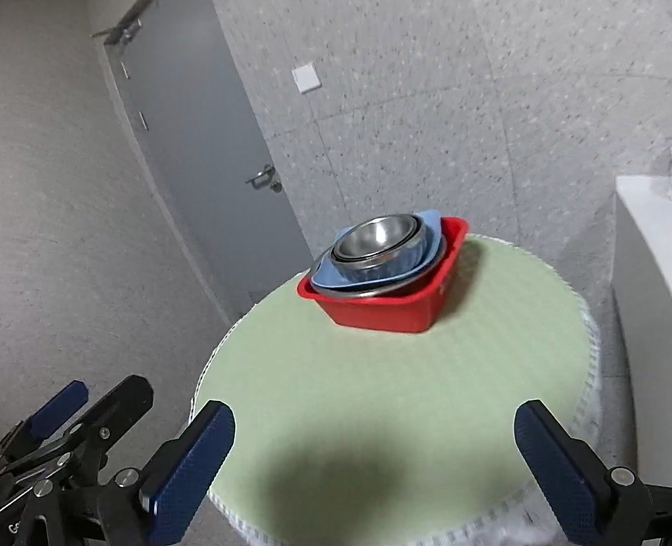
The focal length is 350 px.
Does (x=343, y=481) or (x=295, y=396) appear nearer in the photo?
(x=343, y=481)

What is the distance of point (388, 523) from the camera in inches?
9.06

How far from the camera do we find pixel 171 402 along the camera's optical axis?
5.915ft

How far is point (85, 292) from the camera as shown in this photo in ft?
4.646

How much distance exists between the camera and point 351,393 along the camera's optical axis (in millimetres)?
382

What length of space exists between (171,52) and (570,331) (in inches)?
68.49

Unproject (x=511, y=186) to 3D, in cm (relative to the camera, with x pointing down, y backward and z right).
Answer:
(-26.7, -91.8, 51.0)

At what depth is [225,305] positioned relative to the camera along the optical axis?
2076mm

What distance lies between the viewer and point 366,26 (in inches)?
33.02

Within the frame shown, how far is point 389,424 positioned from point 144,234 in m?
1.812

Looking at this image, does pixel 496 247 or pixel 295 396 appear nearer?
pixel 295 396

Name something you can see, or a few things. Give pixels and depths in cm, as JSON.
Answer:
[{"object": "green cloth", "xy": [379, 384], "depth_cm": 37.8}, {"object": "blue plate", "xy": [323, 275], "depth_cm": 46.8}, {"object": "red basin", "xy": [385, 308], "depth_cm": 43.0}]

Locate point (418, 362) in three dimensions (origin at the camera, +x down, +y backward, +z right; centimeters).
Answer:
(10.3, -38.4, 9.5)

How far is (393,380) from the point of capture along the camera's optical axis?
1.232 ft

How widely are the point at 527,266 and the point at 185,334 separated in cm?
191.8

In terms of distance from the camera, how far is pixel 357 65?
925 mm

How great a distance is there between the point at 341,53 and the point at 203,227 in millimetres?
1185

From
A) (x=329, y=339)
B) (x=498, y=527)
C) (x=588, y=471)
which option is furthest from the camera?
(x=329, y=339)
